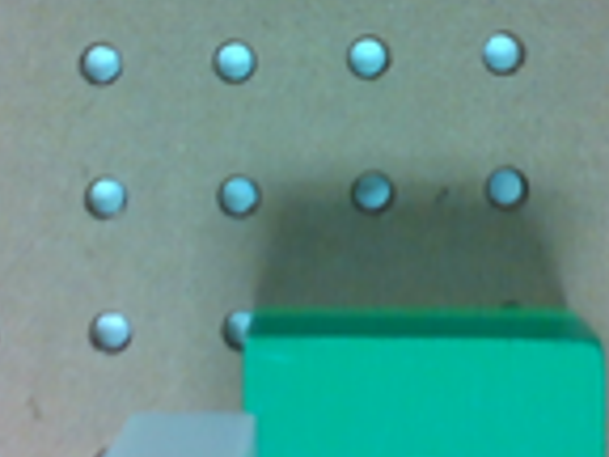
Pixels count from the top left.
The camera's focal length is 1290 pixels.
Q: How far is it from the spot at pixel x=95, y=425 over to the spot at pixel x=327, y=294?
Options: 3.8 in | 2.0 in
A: 2.0 in
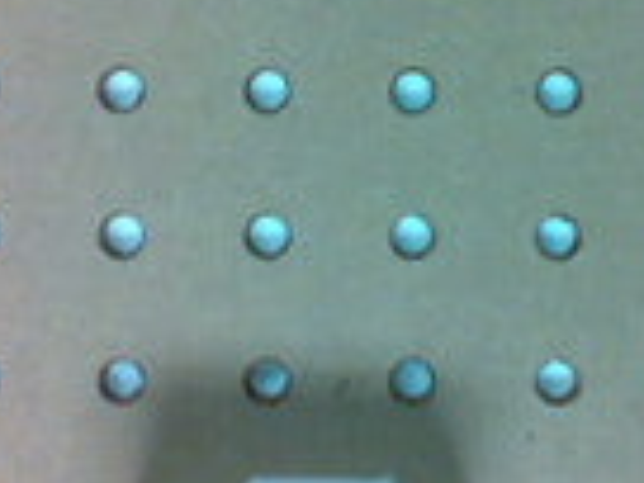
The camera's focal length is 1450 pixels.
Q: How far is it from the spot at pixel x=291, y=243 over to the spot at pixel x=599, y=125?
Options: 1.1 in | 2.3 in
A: 2.3 in
